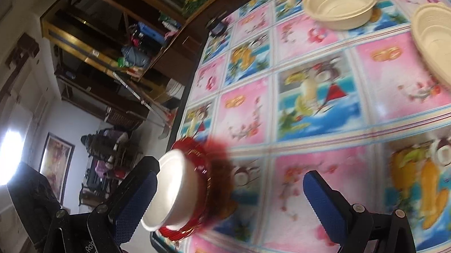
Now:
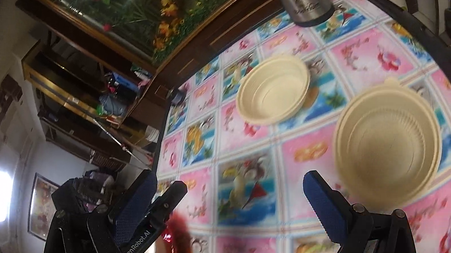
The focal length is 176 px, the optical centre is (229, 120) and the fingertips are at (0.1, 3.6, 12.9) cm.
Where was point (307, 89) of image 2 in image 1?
[373, 5]
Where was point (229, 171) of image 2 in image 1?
[293, 77]
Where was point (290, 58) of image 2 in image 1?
out of view
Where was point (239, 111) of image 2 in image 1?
[309, 12]
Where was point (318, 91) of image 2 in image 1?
[381, 11]
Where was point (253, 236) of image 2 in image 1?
[333, 148]
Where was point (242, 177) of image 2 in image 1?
[311, 80]
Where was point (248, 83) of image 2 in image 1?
out of view
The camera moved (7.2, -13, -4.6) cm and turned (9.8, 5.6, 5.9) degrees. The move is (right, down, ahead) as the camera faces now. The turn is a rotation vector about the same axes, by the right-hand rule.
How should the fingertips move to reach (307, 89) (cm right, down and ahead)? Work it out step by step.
Match in image 1: (373, 5)
Lens distortion: too large to triangulate
Depth by eye ≈ 23.8 cm
Right of the camera ≈ 11.5 cm
Down from the camera ≈ -4.5 cm
From the fingertips = (right, down, depth) - fingertips = (11.5, -4.5, 23.8) - (0.1, 3.6, 12.9) = (11.4, -8.1, 10.9) cm
Is that point where the fingertips would close? no
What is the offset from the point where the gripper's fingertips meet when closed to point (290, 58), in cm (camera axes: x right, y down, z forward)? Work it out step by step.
Match in image 1: out of view, so can't triangulate
Depth by eye ≈ 28.7 cm
Right of the camera ≈ 10.9 cm
Down from the camera ≈ -11.0 cm
From the fingertips = (right, down, depth) - fingertips = (10.9, -11.0, 28.7) - (0.1, 3.6, 12.9) = (10.8, -14.6, 15.8) cm
Is that point where the fingertips would close? no
